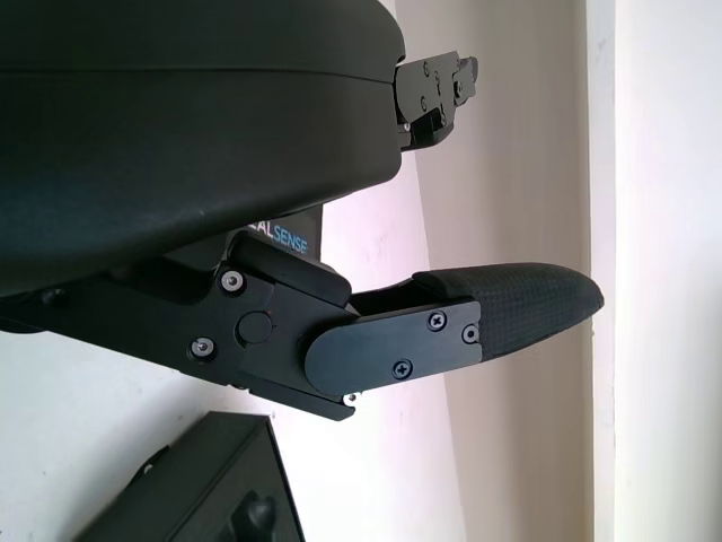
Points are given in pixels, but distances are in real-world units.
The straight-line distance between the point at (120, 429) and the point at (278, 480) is 6.0 cm.
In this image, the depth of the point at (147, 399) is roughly 15.3 cm.
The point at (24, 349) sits 12.0 cm from the camera.
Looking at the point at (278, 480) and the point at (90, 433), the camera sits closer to the point at (90, 433).
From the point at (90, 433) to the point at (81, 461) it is 0.8 cm.
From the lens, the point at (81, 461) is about 13.3 cm away.
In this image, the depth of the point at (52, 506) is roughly 12.6 cm.
